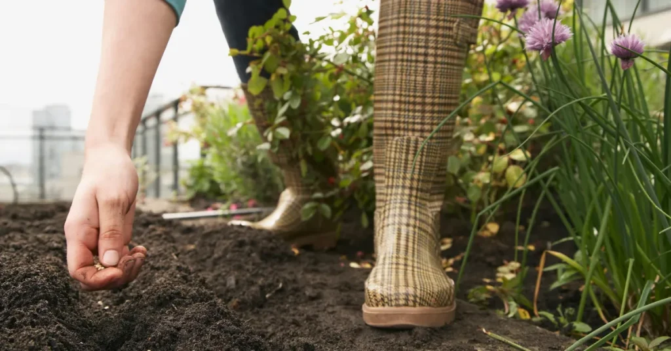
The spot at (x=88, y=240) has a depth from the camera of 87.4 cm.
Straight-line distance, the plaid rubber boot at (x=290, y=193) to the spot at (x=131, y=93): 63.9 cm.
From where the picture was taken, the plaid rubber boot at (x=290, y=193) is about 152.9 cm away.
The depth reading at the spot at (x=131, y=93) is 92.5 cm.
